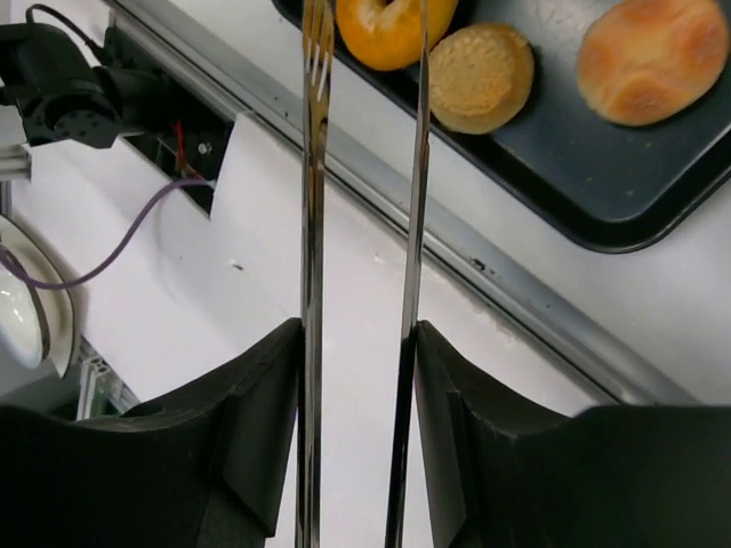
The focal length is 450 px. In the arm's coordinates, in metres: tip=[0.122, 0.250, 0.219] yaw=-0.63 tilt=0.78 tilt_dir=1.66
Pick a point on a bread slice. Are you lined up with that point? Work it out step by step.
Bread slice: pixel (481, 65)
Where the gripper would land if it went straight down: (528, 222)
Offset right in the image ≈ -0.026 m
Offset up in the image ≈ 0.099 m
Image right, in the arm's axes = (cos(yaw), sin(yaw)) = (cos(-0.63), sin(-0.63)) = (0.808, -0.589)
Image up, in the arm's axes = (-sin(yaw), cos(yaw)) = (0.589, 0.808)
Move = offset right × image right + offset up × image up = -0.026 × (0.808, -0.589) + 0.099 × (0.589, 0.808) = (0.037, 0.095) m
New position = tip + move = (0.122, 0.250) + (0.037, 0.095) = (0.159, 0.345) m
Length of the move = √(0.037² + 0.095²) = 0.102 m
Lined up (within 0.02 m)? 0.102 ≥ 0.02, so no
